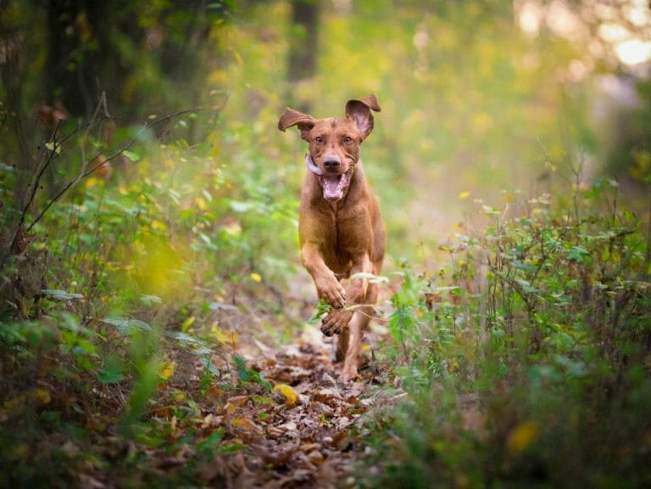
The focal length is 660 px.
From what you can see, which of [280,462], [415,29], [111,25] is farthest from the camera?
[415,29]

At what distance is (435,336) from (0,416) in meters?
2.83

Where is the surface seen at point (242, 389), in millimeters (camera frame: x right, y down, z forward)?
(-644, 1127, 5145)

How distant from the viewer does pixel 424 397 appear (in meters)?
3.75

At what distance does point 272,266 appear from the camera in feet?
26.9

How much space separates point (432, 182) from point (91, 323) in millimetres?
18651

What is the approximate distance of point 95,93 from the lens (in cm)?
871

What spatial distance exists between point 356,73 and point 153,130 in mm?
11056

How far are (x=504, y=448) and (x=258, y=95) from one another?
9532 mm

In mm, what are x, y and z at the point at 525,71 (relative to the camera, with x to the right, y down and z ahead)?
(6650, -5746, 21984)

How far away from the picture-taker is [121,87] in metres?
9.35

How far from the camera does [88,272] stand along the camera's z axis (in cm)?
534

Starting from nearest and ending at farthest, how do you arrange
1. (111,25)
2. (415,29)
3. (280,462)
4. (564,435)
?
1. (564,435)
2. (280,462)
3. (111,25)
4. (415,29)

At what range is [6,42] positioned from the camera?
5754 millimetres

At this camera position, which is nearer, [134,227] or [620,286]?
[620,286]

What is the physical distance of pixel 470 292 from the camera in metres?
5.06

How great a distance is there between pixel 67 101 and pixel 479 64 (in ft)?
51.7

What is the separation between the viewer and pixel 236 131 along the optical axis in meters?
7.92

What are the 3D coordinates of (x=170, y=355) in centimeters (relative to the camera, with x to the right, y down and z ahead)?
(-122, 87, 521)

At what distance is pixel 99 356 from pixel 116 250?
165 cm

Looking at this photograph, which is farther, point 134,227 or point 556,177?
point 556,177

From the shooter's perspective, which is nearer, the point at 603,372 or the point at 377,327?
the point at 603,372

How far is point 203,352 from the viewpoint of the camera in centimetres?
471
